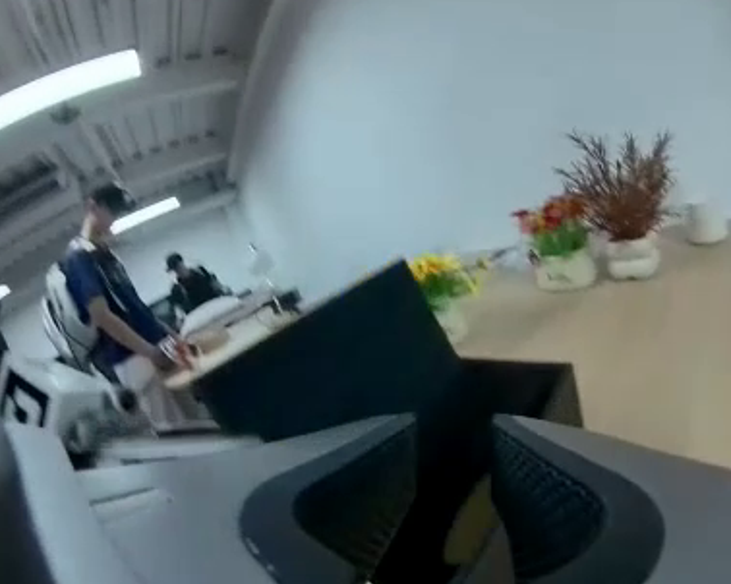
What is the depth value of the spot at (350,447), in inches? 3.4 inches
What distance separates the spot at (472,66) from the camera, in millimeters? 736 millimeters
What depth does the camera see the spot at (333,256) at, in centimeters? 213.9 centimeters
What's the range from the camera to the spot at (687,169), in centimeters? 38.5 centimeters
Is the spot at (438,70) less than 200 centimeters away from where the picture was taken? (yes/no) yes
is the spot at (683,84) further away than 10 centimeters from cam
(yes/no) yes
